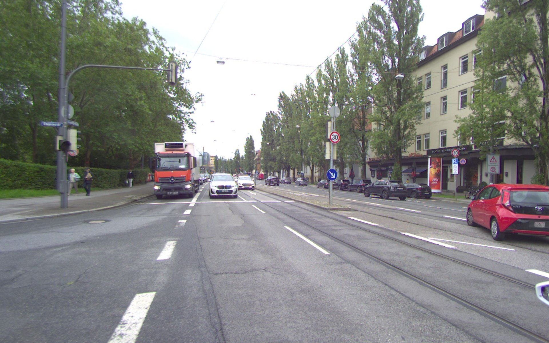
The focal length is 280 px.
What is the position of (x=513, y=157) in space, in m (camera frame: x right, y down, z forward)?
(22.70, -1.49, 27.00)

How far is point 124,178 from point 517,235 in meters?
30.8

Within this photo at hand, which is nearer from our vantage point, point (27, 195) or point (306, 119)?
point (27, 195)

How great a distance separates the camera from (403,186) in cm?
2097

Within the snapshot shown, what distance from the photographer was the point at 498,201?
23.8ft

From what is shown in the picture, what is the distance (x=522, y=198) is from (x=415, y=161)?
37861 millimetres

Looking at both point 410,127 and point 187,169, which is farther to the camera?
point 410,127

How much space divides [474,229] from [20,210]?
1517 cm

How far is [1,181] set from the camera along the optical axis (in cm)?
1682

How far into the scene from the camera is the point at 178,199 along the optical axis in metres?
16.4

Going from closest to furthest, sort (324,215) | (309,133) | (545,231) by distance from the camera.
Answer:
(545,231), (324,215), (309,133)

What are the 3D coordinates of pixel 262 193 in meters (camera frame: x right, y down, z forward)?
(-1.12, 1.46, 21.79)

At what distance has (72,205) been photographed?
39.0ft

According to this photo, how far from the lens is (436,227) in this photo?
886 cm

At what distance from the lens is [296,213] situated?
35.0 ft

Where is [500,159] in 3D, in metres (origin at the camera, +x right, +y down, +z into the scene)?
(18.84, -1.14, 23.72)

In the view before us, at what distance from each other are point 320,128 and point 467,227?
45.5 meters

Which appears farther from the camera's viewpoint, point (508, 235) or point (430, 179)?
point (430, 179)

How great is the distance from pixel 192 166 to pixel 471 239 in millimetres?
17127

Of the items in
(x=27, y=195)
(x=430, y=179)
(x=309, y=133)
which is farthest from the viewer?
(x=309, y=133)

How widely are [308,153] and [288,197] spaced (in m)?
45.8

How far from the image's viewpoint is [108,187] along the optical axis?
23.8m

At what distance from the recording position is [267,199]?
16164 millimetres
